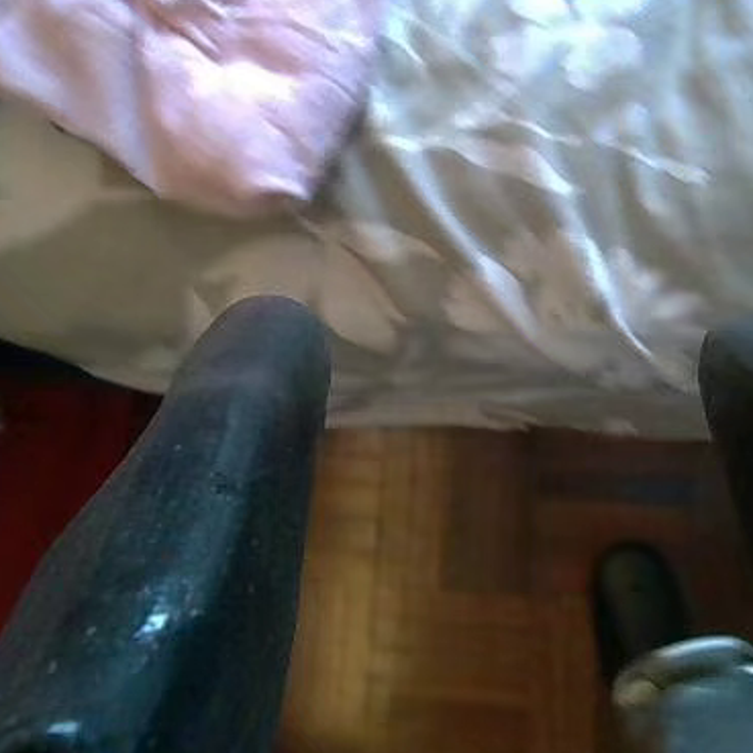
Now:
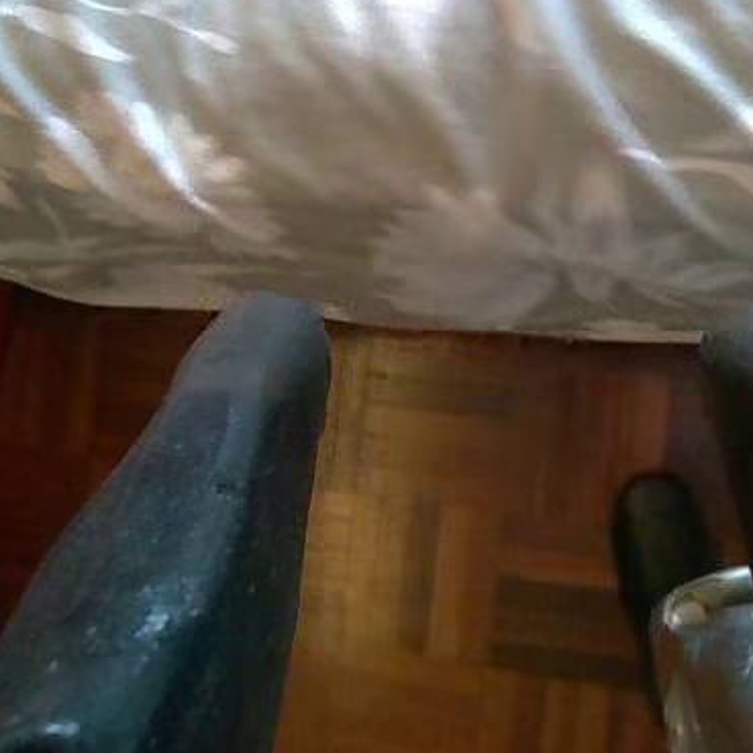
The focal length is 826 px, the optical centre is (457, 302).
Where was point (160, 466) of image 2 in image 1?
on the gripper
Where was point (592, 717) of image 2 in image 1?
out of view
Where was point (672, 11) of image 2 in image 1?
out of view
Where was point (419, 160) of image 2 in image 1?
out of view
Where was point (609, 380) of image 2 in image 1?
out of view
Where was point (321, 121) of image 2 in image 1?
out of view
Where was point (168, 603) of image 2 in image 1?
on the gripper
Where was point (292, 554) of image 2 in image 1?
on the gripper
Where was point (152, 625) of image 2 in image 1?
on the gripper
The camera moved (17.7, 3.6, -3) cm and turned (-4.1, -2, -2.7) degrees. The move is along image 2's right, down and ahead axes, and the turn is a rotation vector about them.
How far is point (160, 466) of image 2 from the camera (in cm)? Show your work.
Same point in image 1: it moves with the camera, so can't triangulate
Depth ~ 6.4 cm
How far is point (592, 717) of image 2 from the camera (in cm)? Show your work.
Same point in image 1: out of view, so can't triangulate
Depth ~ 67.5 cm
